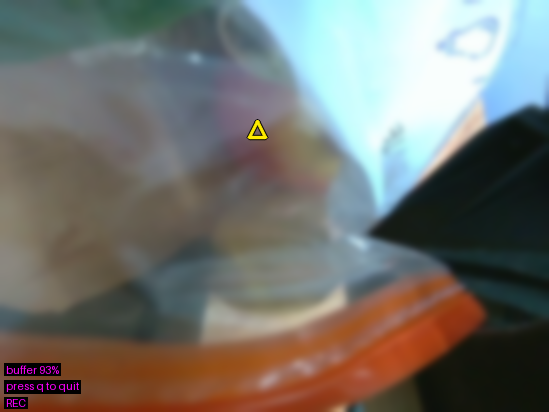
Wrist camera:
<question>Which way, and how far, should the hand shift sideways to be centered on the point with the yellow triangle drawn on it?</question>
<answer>left: 1.1 cm</answer>
